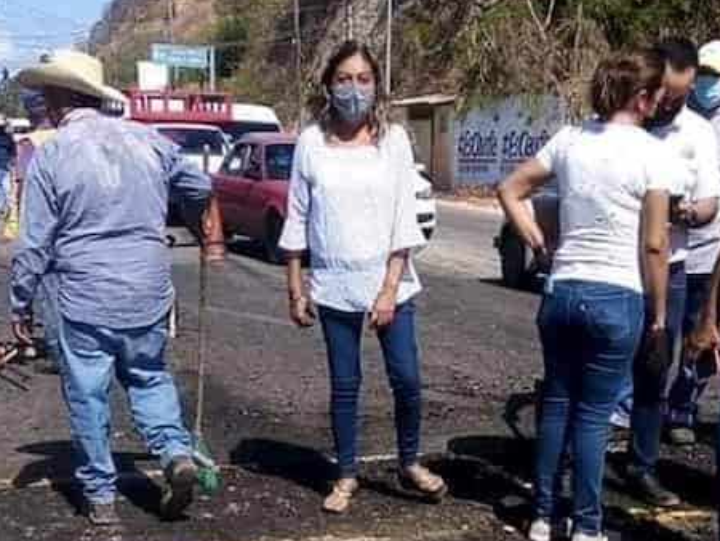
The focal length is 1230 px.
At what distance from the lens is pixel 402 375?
5038 mm

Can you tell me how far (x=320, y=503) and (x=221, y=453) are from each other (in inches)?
41.9

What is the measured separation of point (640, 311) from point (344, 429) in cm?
143

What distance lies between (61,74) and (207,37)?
239 ft

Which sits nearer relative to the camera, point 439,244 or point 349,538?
point 349,538

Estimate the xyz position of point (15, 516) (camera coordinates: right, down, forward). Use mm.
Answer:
(-1410, 1005, 5029)

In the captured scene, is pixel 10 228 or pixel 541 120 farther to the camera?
pixel 541 120

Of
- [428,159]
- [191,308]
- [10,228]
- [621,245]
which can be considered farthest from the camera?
[428,159]

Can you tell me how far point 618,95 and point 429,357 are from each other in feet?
15.2

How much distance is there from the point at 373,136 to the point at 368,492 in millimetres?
1559

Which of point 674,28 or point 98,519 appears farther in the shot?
point 674,28

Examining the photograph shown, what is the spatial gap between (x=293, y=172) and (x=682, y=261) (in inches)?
67.6

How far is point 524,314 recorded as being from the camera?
11089 millimetres

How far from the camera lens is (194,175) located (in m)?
5.07

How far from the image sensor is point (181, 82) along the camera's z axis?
73483mm

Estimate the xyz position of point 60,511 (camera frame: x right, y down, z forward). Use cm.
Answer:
(-124, 100, 510)

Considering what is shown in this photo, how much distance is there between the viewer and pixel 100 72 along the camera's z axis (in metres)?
5.14

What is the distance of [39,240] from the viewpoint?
4768 mm

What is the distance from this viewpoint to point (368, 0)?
1890 inches

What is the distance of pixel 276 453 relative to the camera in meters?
6.06

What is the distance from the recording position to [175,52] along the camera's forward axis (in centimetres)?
6272

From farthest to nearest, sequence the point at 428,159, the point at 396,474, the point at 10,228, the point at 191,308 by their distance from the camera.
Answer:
1. the point at 428,159
2. the point at 10,228
3. the point at 191,308
4. the point at 396,474

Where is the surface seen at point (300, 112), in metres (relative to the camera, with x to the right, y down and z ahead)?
(-2.63, -6.92, 54.22)
